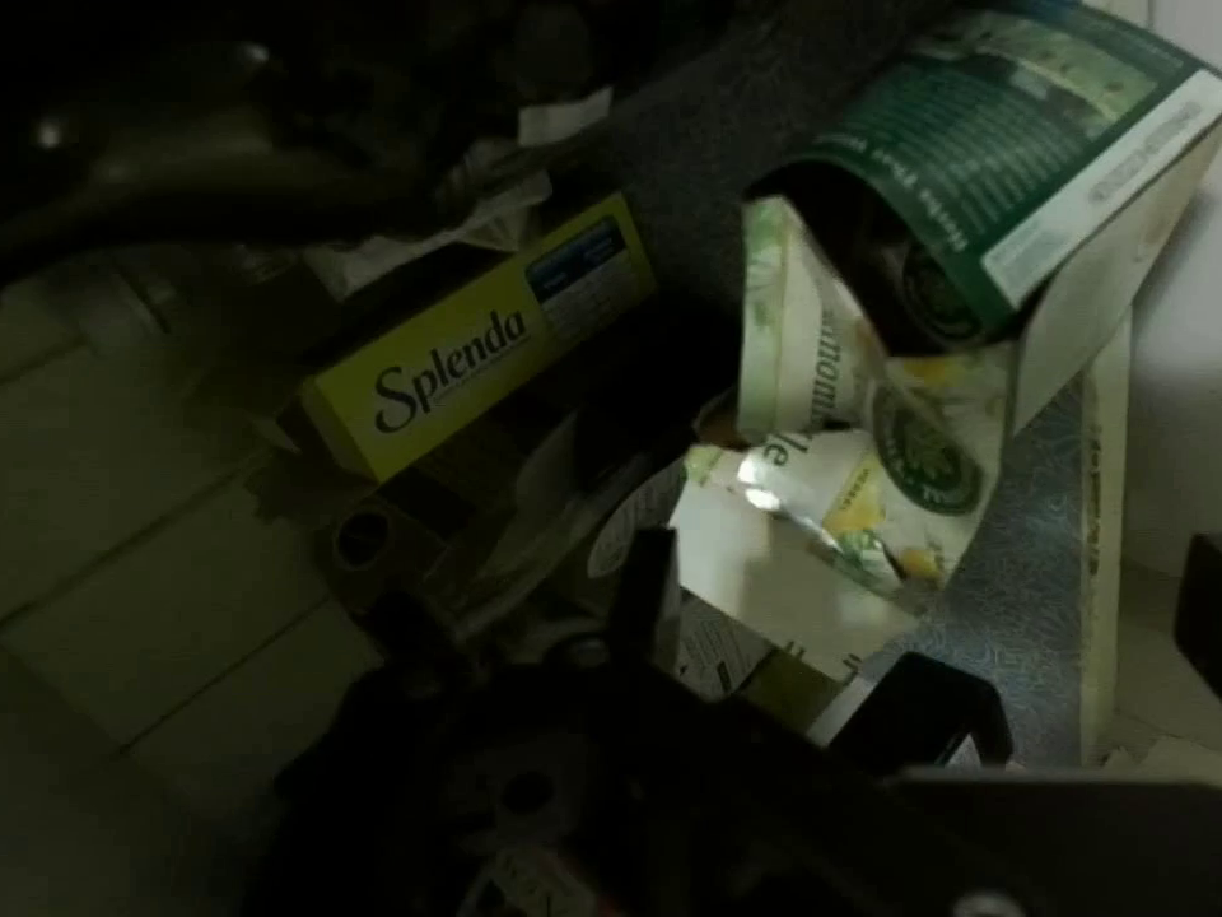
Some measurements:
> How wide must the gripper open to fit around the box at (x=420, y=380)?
46 mm
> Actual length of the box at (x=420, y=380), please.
150 mm
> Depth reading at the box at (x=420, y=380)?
346 mm
